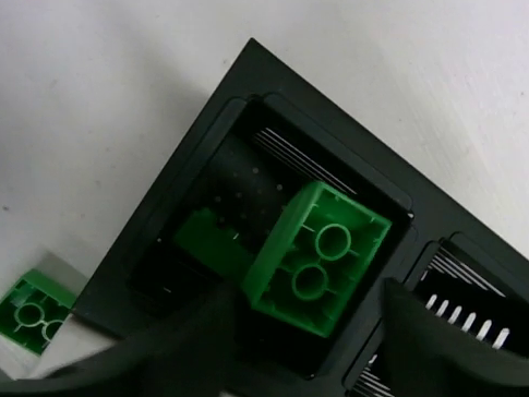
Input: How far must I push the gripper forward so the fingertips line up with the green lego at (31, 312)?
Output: ~1.4in
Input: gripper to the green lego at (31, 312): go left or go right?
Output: Left
